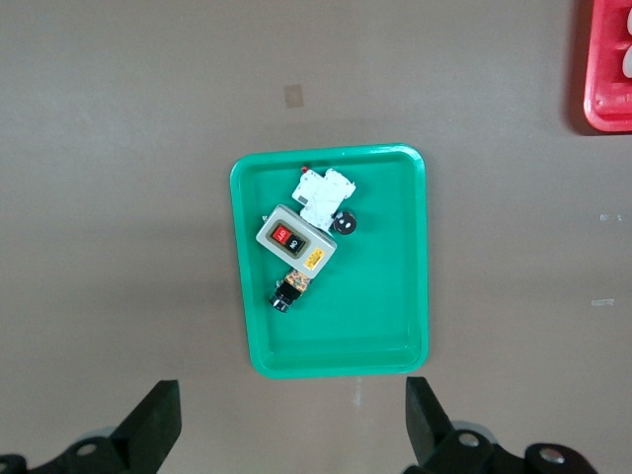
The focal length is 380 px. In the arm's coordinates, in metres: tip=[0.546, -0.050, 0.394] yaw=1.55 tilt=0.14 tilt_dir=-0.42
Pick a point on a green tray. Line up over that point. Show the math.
Green tray: pixel (358, 321)
Going straight down, the gripper lands at: (325, 229)
Offset right in the picture ~ 0.046 m
Offset up in the picture ~ -0.148 m
Picture right, in the arm's axes = (cos(yaw), sin(yaw)) = (cos(1.55), sin(1.55)) = (0.021, 1.000)
Picture up, in the arm's axes = (-sin(yaw), cos(yaw)) = (-1.000, 0.021)
Move = offset right * picture right + offset up * picture up = 0.046 * (0.021, 1.000) + (-0.148) * (-1.000, 0.021) = (0.149, 0.043) m
New position = tip + move = (0.546, -0.050) + (0.149, 0.043) = (0.695, -0.007) m
Length of the move = sqrt(0.149**2 + 0.043**2) = 0.155 m
Lined up before the move (within 0.02 m)? 0.155 >= 0.02, so no
